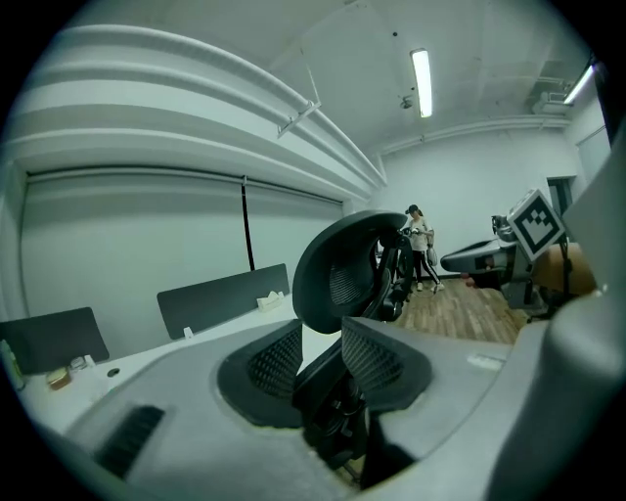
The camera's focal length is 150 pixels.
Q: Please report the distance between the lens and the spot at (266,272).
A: About 0.91 m.
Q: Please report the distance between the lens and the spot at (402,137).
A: About 2.26 m.
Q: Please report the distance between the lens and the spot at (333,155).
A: About 1.34 m.
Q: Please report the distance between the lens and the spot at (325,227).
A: About 1.99 m.
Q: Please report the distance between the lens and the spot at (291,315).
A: About 0.74 m.
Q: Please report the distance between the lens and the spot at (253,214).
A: About 1.21 m.
